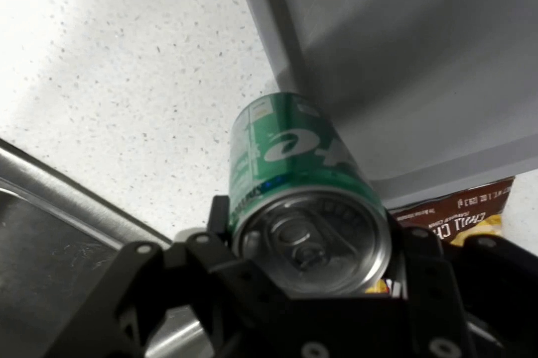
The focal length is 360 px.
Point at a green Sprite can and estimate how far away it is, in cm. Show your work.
Position in the image: (308, 227)
Edge pixels: (229, 193), (375, 193)
Size in the image = 375 - 229 = 146 px
Physical size ≈ 5.3 cm
Distance = focal length × physical size / size in the image = 360 × 5.3 / 146 = 13.1 cm
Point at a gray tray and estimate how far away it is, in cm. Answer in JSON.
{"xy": [417, 68], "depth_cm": 23.4}
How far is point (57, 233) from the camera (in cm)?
46.6
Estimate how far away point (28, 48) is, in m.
0.231
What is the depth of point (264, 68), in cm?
23.8
